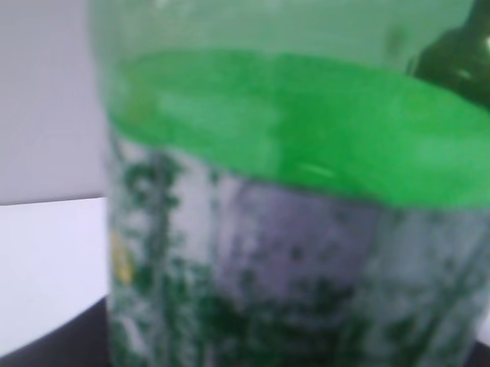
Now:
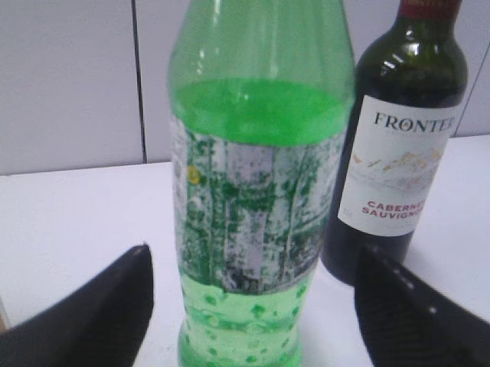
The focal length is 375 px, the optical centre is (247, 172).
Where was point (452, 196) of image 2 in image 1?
out of view
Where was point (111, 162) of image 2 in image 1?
[85, 192]
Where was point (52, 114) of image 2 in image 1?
[12, 135]
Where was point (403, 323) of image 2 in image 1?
on the gripper
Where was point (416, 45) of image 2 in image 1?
out of view
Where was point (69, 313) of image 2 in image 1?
on the gripper
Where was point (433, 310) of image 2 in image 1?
on the gripper
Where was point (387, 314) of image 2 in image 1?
on the gripper
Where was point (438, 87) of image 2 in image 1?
out of view
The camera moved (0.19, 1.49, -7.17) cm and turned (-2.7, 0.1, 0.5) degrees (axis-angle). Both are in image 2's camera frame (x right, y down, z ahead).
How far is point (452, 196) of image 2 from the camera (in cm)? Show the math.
In image 1: out of view, so can't triangulate
Depth by eye ≈ 40.6 cm
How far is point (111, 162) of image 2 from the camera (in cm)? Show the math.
In image 1: (85, 192)
Lens distortion: small
Corrected for the turn = (85, 192) rotated by (2.7, -0.1, -0.5) degrees = (85, 176)
Disparity in x = 85 − 111 = -26 px
Pixels from centre = 85 − 247 = -162 px
Depth = (focal length × move right − pixels from centre × move ahead) ÷ disparity = (375 × 0.19 − (-162) × (-7.17)) ÷ (-26) = (71.25 − 1161.54) ÷ (-26) = -1090.29 ÷ (-26) = 41.9 cm
